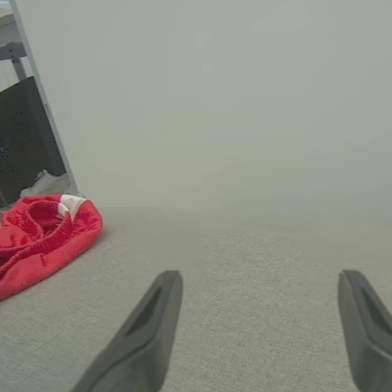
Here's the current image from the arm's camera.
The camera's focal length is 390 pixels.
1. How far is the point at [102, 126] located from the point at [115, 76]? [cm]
I'd say 14.7 cm.
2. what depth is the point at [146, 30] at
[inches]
35.8 in from the camera.
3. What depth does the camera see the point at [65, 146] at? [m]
About 1.210 m from the camera.
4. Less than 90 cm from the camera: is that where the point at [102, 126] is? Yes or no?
no
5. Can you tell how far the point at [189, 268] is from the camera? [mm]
Roughly 387 mm.
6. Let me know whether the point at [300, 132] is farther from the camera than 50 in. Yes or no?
no
